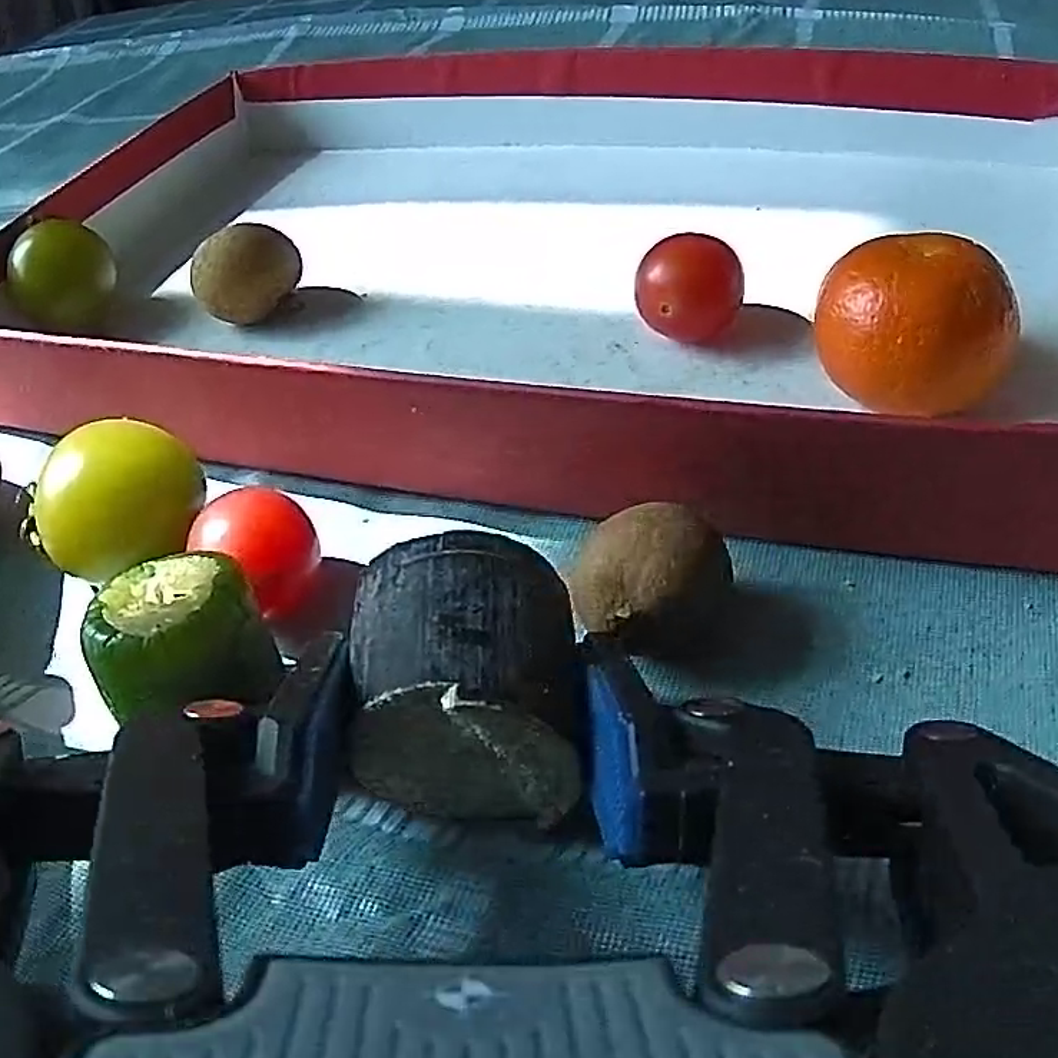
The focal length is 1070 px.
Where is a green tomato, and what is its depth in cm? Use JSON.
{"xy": [118, 491], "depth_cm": 20.0}
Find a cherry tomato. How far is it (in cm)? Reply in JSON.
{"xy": [690, 279], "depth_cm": 24.3}
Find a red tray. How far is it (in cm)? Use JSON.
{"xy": [468, 208], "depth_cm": 33.2}
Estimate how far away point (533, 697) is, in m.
0.12
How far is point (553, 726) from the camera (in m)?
0.12
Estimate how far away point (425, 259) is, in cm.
30.8
